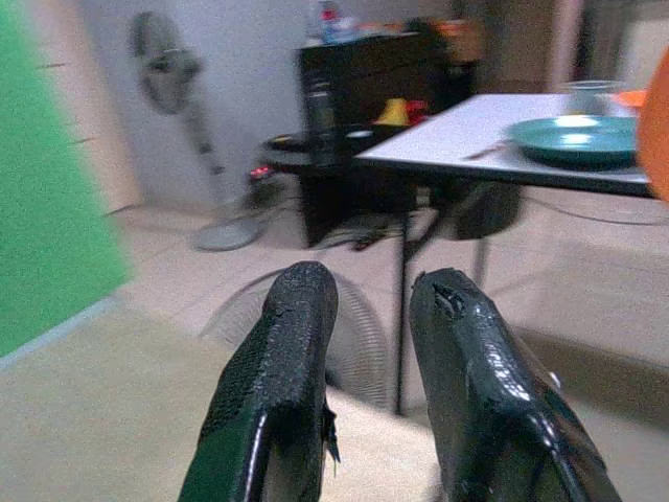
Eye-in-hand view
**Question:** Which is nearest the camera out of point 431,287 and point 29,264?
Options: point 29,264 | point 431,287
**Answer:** point 431,287

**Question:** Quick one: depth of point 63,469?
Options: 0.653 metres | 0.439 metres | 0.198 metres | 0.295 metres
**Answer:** 0.295 metres

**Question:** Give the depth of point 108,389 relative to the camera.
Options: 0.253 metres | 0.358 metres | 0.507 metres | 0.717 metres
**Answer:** 0.358 metres

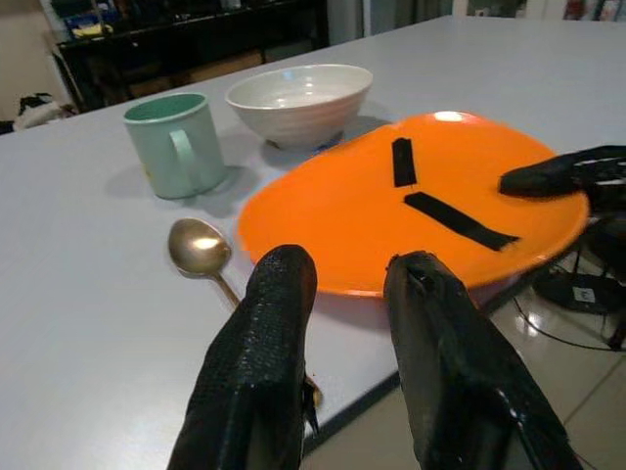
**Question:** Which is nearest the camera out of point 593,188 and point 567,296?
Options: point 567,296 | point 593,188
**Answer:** point 593,188

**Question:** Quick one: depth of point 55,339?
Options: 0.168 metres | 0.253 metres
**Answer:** 0.253 metres

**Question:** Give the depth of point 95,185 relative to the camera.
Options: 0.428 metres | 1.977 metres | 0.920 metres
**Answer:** 0.428 metres

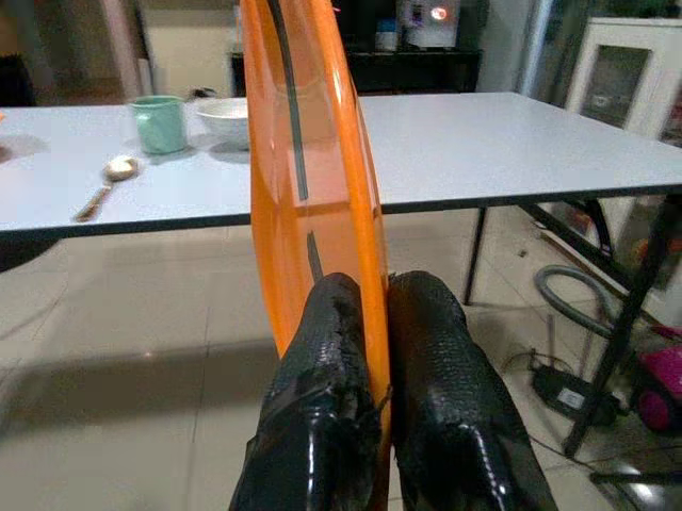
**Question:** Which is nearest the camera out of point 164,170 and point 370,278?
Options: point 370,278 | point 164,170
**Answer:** point 370,278

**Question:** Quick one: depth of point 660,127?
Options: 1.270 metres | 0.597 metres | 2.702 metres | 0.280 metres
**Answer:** 1.270 metres

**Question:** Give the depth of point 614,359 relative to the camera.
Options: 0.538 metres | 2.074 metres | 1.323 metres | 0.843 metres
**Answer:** 0.843 metres

